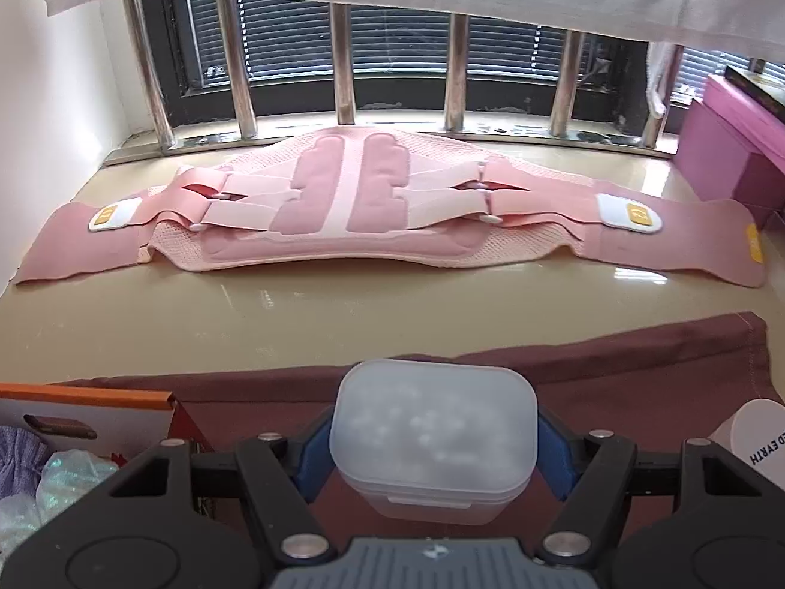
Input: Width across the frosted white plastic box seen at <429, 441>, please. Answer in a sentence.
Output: To fit around the frosted white plastic box seen at <429, 441>, the fingers should spread 61 mm.
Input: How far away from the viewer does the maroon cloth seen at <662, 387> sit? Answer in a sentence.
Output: In camera coordinates, the maroon cloth seen at <662, 387> has a depth of 282 mm.
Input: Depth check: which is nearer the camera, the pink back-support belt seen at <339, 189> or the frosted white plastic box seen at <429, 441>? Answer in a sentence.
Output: Of the pink back-support belt seen at <339, 189> and the frosted white plastic box seen at <429, 441>, the one in front from the camera's view is the frosted white plastic box.
